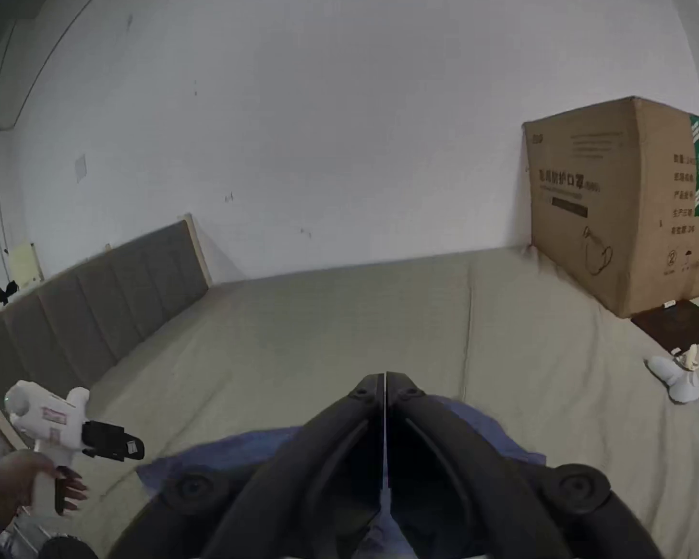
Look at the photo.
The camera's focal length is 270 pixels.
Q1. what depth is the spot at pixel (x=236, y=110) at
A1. 37.3 inches

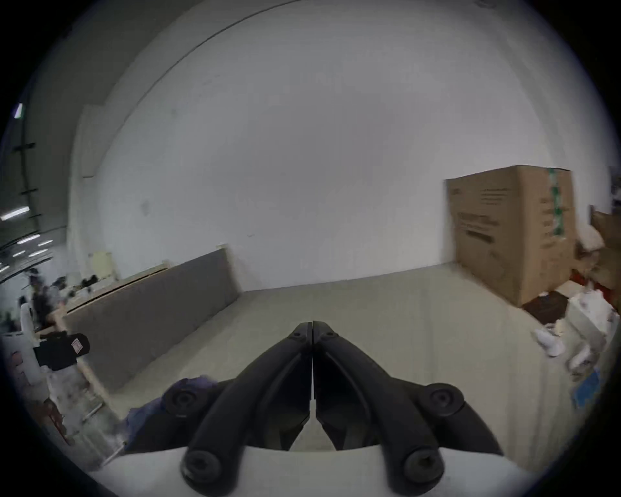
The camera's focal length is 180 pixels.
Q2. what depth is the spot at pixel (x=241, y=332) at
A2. 29.2 inches

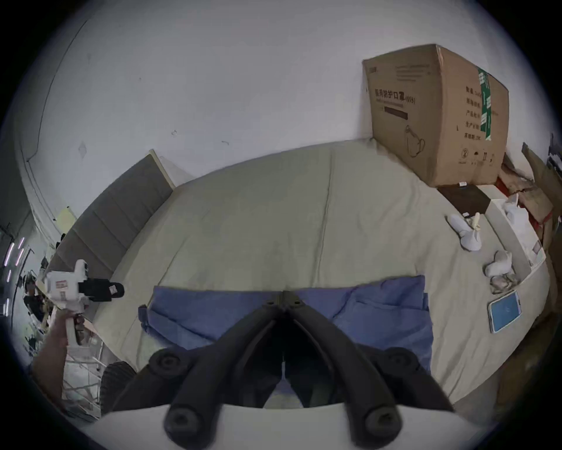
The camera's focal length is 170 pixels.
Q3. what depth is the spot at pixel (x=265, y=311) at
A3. 3.3 inches

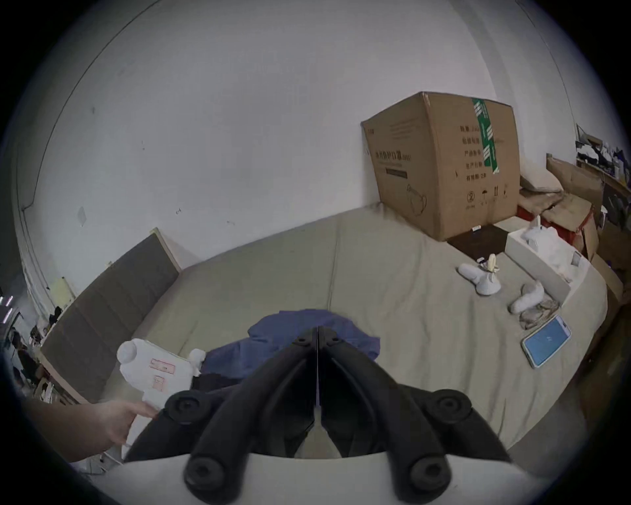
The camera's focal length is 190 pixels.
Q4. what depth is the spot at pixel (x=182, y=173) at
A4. 35.3 inches

